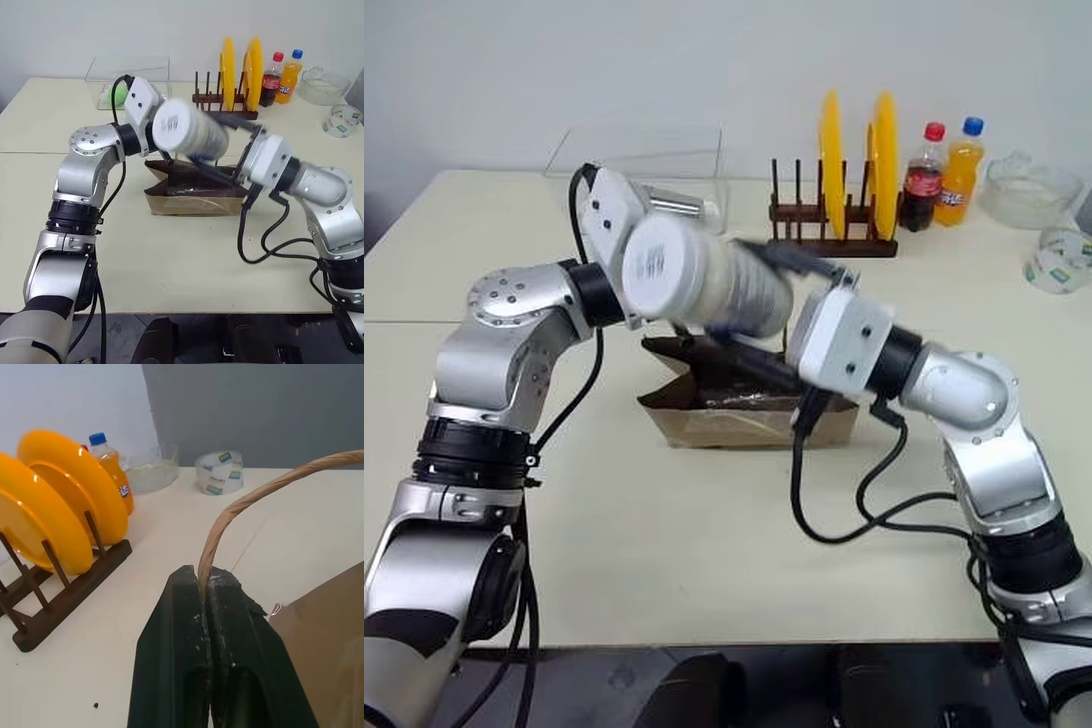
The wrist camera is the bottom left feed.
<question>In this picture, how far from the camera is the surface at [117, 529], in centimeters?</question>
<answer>I'd say 40.3 cm.</answer>
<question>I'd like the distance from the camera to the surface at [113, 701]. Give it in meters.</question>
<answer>About 0.262 m.</answer>
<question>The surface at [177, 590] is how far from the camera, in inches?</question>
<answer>It's about 3.0 in away.</answer>
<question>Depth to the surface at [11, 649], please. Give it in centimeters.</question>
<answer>Depth: 33.7 cm.</answer>
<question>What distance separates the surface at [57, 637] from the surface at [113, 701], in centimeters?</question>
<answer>Close to 11.6 cm.</answer>
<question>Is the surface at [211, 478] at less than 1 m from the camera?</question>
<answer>yes</answer>
